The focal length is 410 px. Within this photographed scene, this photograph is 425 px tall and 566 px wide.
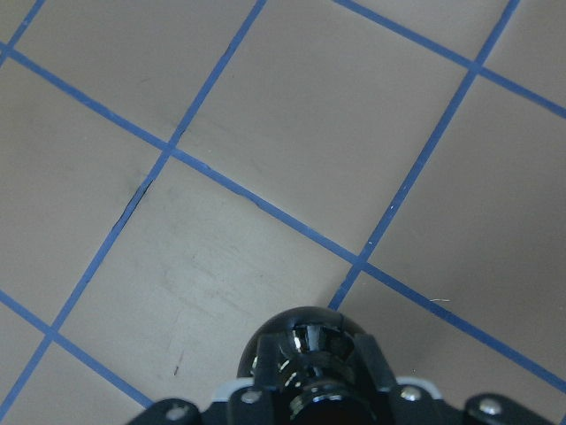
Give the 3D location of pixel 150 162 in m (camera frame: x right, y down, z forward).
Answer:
(-0.150, -0.055, 0.452)

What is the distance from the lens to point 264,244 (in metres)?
0.43

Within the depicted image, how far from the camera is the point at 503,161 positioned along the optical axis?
41.5cm

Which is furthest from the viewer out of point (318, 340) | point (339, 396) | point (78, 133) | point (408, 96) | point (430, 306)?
point (78, 133)

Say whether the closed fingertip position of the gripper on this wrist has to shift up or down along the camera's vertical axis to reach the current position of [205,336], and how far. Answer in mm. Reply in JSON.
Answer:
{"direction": "down", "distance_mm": 70}

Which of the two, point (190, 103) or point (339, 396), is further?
point (190, 103)

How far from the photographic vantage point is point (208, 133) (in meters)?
0.45

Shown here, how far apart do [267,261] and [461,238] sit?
0.20m

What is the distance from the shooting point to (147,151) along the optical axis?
1.490ft

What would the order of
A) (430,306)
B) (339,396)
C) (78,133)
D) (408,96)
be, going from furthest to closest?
(78,133) → (408,96) → (430,306) → (339,396)

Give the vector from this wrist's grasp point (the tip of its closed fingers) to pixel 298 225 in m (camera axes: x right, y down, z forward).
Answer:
(0.000, -0.044, 0.268)

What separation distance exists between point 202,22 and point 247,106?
0.11 meters

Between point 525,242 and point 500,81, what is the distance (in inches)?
6.57

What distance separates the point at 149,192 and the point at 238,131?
4.67 inches

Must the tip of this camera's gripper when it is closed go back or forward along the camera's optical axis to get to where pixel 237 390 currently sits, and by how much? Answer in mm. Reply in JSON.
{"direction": "back", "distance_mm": 45}

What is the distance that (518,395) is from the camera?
0.39 m

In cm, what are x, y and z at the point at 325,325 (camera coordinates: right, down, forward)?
(1.8, 5.3, 19.2)

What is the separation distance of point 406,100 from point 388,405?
37.6 centimetres

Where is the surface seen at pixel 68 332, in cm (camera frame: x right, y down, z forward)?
(-23.5, 13.0, 43.9)

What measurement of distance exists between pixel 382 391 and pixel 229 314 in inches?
12.69

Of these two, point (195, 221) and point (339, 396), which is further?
point (195, 221)

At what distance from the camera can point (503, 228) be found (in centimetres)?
40.7

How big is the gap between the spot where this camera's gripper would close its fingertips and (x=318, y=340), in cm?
2.2

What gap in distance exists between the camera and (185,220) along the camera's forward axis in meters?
0.44

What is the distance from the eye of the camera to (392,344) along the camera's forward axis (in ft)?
1.33

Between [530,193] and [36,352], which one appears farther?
[36,352]

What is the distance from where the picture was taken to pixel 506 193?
41.1 centimetres
